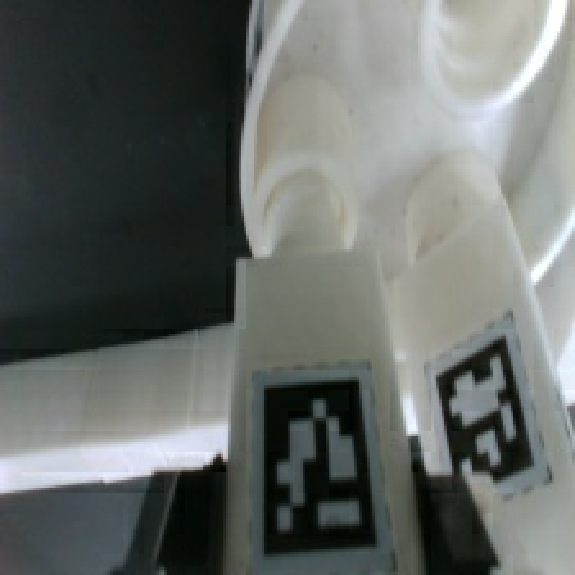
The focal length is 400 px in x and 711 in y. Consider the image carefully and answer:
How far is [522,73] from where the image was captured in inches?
4.59

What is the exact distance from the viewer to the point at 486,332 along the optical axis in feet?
0.387

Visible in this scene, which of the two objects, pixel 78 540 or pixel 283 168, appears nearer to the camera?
pixel 283 168

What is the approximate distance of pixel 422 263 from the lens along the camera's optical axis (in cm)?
13.5

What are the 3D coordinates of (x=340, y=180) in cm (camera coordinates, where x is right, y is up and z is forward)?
(1.2, 1.5, 10.4)

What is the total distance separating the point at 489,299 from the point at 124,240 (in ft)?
0.453

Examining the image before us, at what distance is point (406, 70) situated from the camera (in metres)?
0.126

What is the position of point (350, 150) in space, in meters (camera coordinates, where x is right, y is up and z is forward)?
(0.019, 0.024, 0.128)

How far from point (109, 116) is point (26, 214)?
4.9 cm

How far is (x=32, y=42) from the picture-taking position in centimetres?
13.0

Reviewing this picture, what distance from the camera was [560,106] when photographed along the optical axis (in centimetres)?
12.8

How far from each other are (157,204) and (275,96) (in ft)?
0.221

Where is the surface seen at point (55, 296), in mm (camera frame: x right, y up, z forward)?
(-108, -3, 186)

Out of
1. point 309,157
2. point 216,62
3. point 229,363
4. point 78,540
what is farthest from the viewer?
point 78,540

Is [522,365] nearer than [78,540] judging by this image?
Yes

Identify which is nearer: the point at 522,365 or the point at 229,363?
the point at 522,365

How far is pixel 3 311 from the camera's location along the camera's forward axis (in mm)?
190

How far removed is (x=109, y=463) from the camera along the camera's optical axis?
18.9 centimetres

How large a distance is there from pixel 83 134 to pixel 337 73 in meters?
0.091

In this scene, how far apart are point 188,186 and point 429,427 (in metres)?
0.100

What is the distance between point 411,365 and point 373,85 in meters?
0.052

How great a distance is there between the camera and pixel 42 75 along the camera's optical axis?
0.135 m

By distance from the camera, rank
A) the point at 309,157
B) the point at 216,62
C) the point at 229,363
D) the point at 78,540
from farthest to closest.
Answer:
the point at 78,540 → the point at 229,363 → the point at 216,62 → the point at 309,157
